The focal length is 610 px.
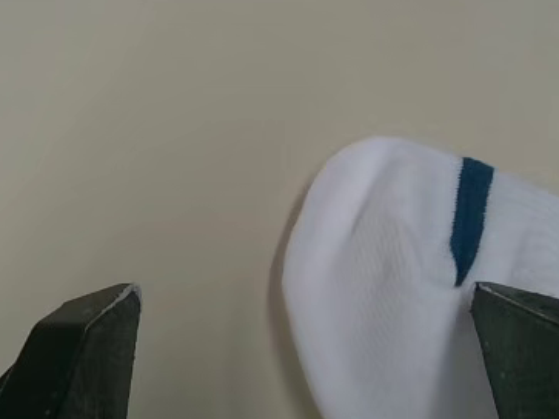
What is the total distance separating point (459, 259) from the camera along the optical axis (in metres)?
0.12

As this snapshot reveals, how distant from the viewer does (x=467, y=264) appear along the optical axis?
121mm

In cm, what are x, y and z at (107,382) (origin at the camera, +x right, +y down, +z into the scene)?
(-2.3, 2.3, 7.8)

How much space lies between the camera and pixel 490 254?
0.413 feet

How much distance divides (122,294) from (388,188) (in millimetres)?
64

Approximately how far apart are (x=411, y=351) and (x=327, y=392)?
1.7 centimetres

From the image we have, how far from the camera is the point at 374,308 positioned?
11.7 centimetres

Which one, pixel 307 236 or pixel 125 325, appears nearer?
pixel 125 325

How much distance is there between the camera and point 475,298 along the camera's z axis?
0.10 meters

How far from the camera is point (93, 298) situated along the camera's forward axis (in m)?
0.09

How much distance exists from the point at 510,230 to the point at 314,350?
51 mm

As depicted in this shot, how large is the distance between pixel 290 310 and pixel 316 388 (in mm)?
17

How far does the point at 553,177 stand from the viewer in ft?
0.55

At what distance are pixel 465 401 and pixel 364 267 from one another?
32 millimetres

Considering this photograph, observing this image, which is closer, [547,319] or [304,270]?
[547,319]

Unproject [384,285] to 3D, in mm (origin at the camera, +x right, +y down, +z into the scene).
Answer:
(20, 15, 119)

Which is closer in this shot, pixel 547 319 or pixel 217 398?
pixel 547 319

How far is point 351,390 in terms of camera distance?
112 millimetres

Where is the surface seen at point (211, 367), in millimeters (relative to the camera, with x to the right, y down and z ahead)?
(-14, 32, 123)

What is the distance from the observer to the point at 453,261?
0.12 metres

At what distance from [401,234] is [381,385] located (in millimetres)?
31
